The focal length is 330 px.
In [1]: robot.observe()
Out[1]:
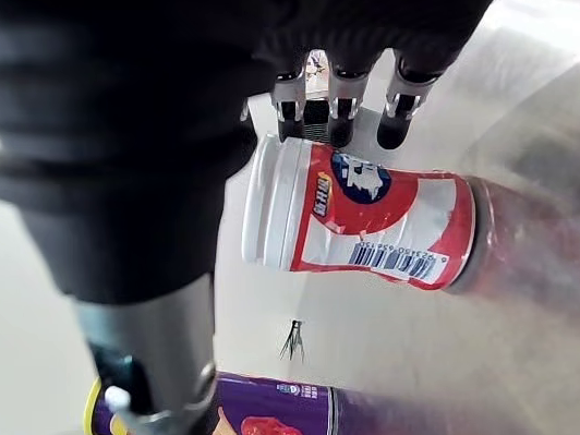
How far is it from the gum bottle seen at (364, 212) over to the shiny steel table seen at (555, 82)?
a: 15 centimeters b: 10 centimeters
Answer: b
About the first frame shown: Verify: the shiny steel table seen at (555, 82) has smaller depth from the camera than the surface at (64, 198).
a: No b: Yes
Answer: a
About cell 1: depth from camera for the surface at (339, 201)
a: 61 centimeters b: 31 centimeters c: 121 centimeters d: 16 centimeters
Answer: d
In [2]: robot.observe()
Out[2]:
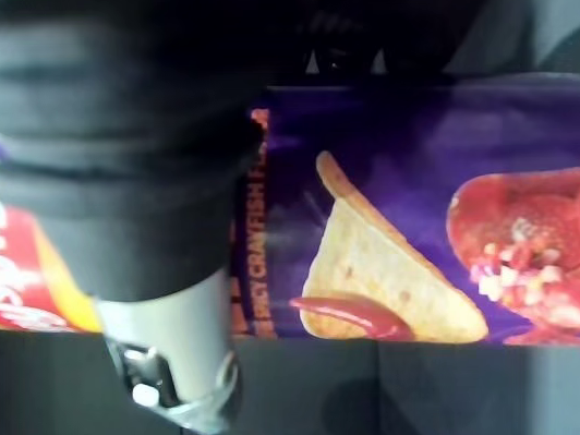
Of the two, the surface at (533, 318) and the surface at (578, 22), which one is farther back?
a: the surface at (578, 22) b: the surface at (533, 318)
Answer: a
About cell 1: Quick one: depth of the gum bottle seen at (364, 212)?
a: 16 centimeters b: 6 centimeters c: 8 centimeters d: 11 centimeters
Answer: a
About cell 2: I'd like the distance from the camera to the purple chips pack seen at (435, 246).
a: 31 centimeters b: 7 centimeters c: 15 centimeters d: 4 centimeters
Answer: b
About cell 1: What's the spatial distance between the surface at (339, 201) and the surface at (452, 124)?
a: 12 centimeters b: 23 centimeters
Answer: a
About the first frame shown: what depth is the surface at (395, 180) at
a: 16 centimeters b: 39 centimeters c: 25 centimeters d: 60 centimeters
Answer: a
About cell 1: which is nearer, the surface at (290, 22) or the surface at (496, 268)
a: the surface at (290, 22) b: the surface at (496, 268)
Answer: a
